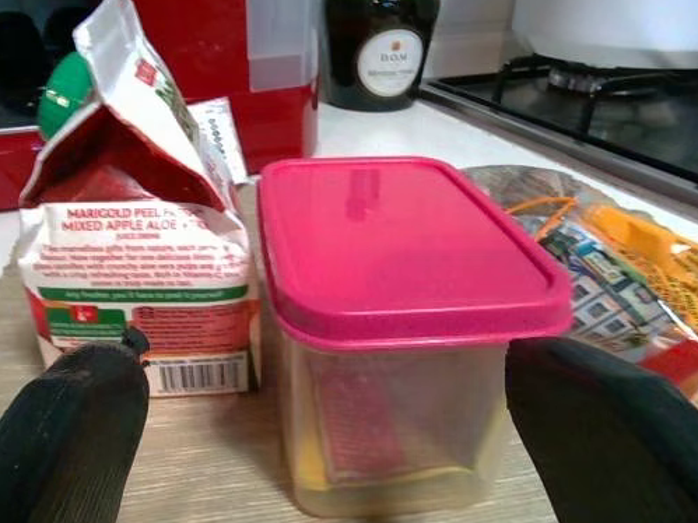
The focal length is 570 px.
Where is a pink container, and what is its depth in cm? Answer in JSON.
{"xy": [406, 283], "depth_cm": 12.0}
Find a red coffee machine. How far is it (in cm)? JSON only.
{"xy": [231, 25], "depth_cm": 32.0}
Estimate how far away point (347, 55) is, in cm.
46.9
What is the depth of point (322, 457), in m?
0.137
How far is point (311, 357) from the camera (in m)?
0.121
